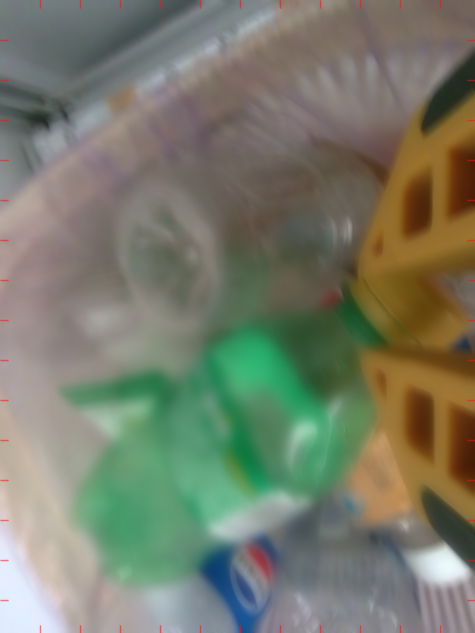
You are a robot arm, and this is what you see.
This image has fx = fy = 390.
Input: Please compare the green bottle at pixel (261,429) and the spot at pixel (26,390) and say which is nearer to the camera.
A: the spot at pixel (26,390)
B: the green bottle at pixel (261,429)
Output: B: the green bottle at pixel (261,429)
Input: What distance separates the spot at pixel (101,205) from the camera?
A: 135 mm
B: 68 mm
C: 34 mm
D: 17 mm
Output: A: 135 mm
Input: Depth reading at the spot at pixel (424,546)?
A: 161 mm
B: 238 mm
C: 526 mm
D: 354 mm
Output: A: 161 mm
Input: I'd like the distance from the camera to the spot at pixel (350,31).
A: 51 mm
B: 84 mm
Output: B: 84 mm
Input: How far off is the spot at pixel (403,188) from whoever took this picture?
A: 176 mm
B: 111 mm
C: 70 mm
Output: C: 70 mm
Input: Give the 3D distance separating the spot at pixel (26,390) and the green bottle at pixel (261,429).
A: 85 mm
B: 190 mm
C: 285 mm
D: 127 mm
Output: D: 127 mm
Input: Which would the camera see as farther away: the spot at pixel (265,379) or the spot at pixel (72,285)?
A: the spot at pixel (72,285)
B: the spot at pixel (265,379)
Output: A: the spot at pixel (72,285)
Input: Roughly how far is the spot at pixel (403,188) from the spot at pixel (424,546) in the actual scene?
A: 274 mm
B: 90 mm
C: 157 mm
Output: C: 157 mm
